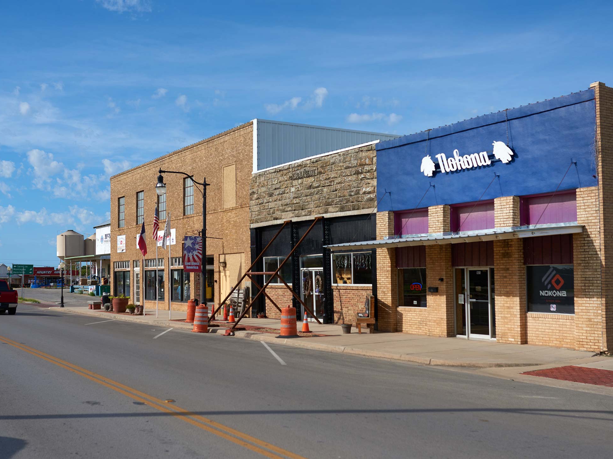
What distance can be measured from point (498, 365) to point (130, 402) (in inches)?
316

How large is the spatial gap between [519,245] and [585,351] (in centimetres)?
313

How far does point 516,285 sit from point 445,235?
2304 millimetres

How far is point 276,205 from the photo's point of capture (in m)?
25.5

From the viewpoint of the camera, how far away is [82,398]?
9.14 m

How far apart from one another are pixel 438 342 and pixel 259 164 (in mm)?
13455

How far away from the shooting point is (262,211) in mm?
26340

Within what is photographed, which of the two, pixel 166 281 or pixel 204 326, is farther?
pixel 166 281

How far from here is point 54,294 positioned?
6890 cm

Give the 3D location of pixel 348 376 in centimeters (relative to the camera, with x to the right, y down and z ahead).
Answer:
(82, 289, 1167)

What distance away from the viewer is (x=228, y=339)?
1912 centimetres

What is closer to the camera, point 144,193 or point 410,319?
point 410,319

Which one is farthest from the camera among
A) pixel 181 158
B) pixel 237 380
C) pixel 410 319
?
pixel 181 158

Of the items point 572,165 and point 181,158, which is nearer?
point 572,165

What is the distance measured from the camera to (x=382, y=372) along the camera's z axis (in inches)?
480

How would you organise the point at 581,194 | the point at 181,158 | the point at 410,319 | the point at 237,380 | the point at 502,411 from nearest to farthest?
the point at 502,411 → the point at 237,380 → the point at 581,194 → the point at 410,319 → the point at 181,158

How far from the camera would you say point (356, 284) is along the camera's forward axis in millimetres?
21558

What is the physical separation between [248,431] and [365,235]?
1447cm

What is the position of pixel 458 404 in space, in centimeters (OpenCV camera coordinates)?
(230, 265, 902)

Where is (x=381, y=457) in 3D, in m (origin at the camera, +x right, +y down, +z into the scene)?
(0.78, 2.38, 6.19)

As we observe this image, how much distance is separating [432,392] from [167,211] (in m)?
26.2

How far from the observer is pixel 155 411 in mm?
8216

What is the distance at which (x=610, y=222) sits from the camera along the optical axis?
14.6m
